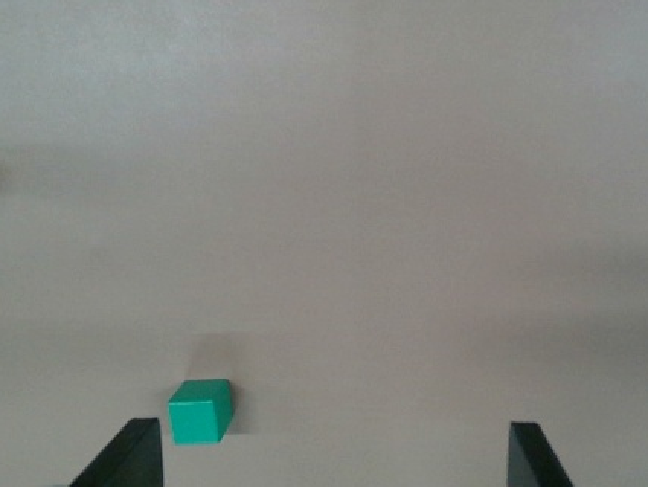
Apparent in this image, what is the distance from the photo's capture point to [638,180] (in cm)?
56.0

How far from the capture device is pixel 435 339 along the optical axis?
624 millimetres

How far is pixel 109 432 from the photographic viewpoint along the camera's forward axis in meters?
0.69

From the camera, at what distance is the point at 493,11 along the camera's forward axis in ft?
1.78

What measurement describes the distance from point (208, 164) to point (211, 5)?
0.507 ft

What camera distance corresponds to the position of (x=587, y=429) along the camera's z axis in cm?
62.6

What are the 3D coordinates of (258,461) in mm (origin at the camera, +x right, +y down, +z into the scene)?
(-72, 246, 683)

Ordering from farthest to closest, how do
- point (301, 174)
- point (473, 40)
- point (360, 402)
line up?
1. point (360, 402)
2. point (301, 174)
3. point (473, 40)

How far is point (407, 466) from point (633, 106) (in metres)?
0.45

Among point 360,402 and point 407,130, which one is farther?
point 360,402

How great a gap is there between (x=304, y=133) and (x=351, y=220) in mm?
100

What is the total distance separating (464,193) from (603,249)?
6.10 inches

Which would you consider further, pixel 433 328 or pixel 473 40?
pixel 433 328

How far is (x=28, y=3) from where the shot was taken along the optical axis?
597mm

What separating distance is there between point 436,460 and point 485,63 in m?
0.43

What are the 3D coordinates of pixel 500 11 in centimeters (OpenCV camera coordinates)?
(16.9, -22.2, 54.2)

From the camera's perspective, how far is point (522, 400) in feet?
2.06

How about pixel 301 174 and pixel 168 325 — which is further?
pixel 168 325

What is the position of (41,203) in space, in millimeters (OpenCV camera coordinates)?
(-292, -42, 642)

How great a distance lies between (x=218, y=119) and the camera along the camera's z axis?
60.0 cm

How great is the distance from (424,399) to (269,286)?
0.684ft

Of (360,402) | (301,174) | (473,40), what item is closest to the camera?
(473,40)

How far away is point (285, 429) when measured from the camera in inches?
26.37
